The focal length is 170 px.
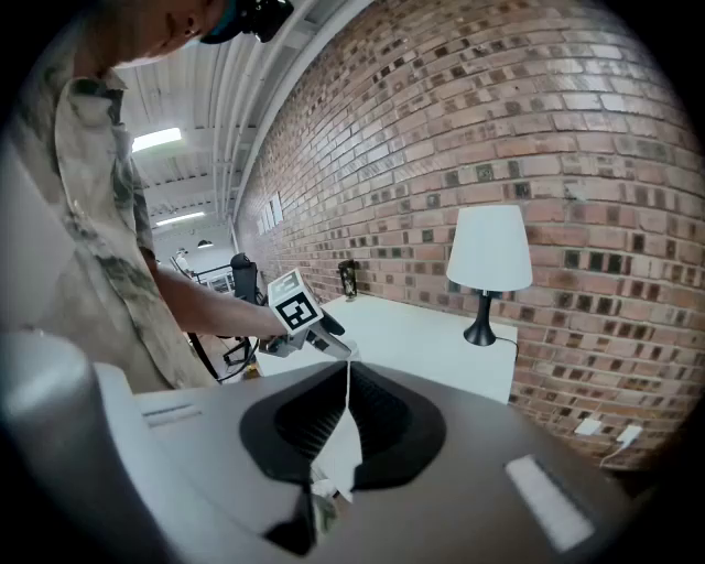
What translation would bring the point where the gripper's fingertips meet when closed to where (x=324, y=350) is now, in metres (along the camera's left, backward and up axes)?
(0.045, -0.188, -0.079)

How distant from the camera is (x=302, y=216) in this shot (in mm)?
1172

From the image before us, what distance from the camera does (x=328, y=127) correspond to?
70.5 cm

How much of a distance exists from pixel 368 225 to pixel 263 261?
7.935 feet

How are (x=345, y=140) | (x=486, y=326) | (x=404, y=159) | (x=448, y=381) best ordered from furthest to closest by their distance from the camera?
(x=345, y=140) → (x=404, y=159) → (x=486, y=326) → (x=448, y=381)

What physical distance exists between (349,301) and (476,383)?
2.149 ft

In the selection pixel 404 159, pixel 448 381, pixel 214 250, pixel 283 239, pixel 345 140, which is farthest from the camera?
pixel 214 250

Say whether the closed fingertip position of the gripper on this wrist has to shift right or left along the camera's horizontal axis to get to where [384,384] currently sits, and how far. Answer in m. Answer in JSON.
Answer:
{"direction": "right", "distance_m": 0.024}

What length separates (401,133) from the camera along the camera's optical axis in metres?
0.48

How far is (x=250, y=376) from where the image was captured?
135.9 centimetres

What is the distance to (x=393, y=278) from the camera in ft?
2.39

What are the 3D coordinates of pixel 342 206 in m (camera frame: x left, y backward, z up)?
(0.054, -0.833, 0.388)

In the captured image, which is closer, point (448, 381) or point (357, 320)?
point (448, 381)

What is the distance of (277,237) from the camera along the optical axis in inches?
68.44

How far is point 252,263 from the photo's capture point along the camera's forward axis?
1633 millimetres

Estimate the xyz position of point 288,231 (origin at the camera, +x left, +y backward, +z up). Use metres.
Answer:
(0.599, -1.462, 0.450)

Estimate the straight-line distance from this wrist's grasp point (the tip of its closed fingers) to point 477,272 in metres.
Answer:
0.34

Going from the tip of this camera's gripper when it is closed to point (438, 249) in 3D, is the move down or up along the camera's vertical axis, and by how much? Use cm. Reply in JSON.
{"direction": "up", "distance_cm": 16.1}

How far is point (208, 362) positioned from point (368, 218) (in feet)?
6.59

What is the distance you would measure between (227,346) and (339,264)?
222.1 centimetres

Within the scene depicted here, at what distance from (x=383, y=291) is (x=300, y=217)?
0.88m

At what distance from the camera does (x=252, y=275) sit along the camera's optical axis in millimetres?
1625

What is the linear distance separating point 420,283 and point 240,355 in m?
2.13

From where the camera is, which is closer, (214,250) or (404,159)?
(404,159)

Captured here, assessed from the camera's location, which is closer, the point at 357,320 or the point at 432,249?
the point at 432,249

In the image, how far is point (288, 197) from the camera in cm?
127.2

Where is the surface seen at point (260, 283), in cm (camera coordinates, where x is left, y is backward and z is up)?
(200.8, -337.4, -7.7)
